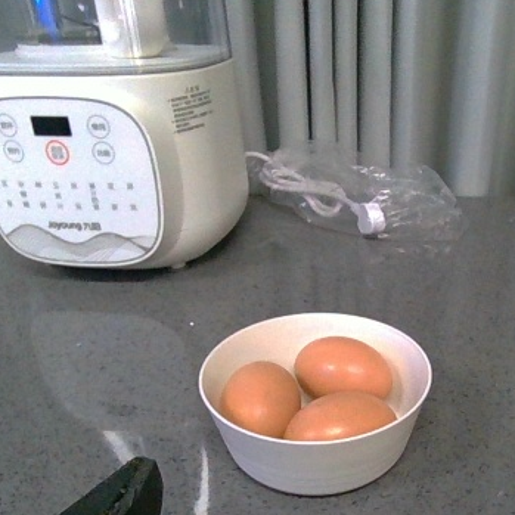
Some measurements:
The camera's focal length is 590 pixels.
the top egg seen at column 337, row 363 distance along gripper axis (cm) ... 19.8
the top egg seen at column 337, row 363 side-to-side offset from the gripper axis (cm; positive means left) ... +1.1
the white bowl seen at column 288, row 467 sideways distance from gripper (cm; count left as positive) ... +3.2
the white bowl forward distance from tips along the gripper's pointing direction (cm) ... 12.6
